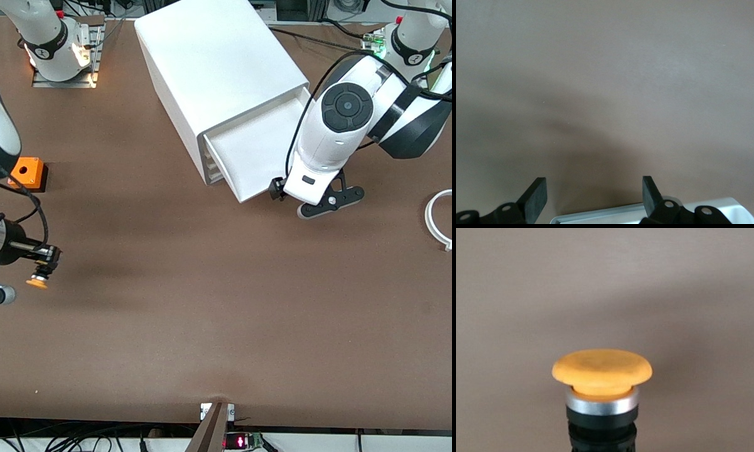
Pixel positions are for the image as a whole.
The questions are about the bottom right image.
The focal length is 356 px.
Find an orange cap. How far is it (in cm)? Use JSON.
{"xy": [603, 369], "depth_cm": 13.8}
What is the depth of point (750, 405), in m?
0.421
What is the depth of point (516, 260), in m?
0.395
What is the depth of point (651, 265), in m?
0.387
